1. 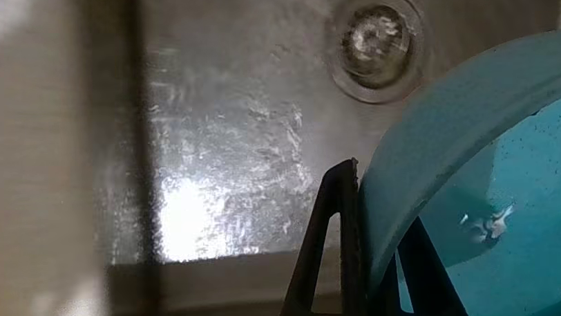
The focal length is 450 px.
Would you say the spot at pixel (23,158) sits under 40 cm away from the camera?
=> Yes
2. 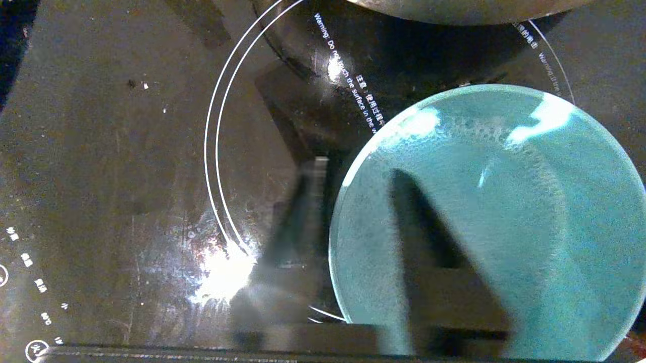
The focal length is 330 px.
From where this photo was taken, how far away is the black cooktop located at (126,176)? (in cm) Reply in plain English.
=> 18.4 cm or so.
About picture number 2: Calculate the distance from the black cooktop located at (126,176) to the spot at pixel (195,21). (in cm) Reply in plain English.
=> Best guess: 9.8 cm.
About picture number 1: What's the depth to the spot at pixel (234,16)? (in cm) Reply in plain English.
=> Looks like 45.4 cm.
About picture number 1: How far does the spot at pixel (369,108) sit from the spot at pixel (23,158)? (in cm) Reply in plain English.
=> Roughly 34.7 cm.
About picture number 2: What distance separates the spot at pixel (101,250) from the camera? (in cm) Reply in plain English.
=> Around 18.2 cm.
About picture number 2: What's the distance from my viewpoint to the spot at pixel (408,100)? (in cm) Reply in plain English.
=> It's about 18.5 cm away.
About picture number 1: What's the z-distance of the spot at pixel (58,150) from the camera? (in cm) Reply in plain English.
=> 23.6 cm.
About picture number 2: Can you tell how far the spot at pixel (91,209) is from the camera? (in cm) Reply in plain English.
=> About 18.4 cm.
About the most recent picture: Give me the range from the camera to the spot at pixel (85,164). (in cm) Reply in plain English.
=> It's roughly 18.6 cm from the lens.
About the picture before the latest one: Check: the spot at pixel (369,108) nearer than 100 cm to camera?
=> Yes
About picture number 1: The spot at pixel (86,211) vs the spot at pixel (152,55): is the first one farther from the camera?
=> No
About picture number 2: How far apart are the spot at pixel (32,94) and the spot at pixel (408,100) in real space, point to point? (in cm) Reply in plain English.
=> Best guess: 21.4 cm.
